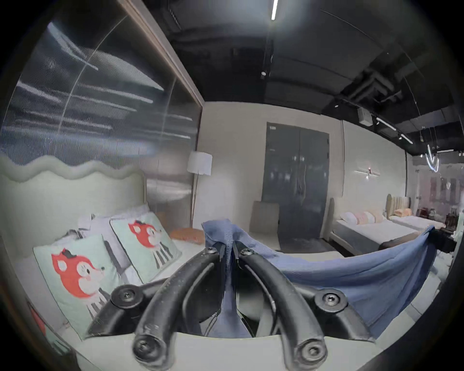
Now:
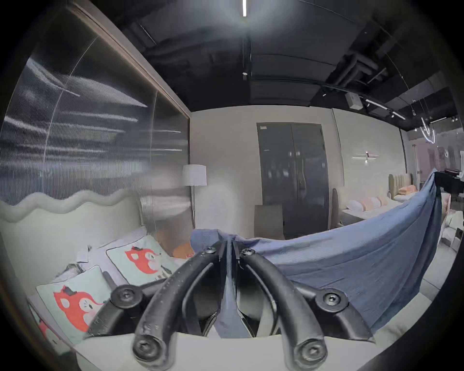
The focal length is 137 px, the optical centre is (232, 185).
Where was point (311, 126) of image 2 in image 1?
[319, 134]
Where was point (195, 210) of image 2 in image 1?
[196, 197]
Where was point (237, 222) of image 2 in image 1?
[235, 214]
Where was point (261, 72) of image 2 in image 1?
[279, 75]
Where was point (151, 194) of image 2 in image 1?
[157, 175]
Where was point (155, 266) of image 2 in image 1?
[155, 241]
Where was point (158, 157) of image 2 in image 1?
[168, 140]
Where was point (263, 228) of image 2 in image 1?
[258, 223]
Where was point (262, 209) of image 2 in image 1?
[260, 205]
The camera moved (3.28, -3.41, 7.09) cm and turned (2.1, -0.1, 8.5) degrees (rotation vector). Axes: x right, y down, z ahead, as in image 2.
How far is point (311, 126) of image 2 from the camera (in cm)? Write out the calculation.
In image 1: (319, 134)
Lens distortion: too large to triangulate
Estimated depth ≈ 243.6 cm
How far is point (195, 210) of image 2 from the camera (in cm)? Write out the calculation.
In image 1: (196, 197)
Lens distortion: small
Corrected for the turn = (196, 197) rotated by (-2.1, 0.1, -8.5) degrees = (199, 207)
Disparity in x = 199 - 195 = 4 px, too small to triangulate
Estimated depth ≈ 257.0 cm
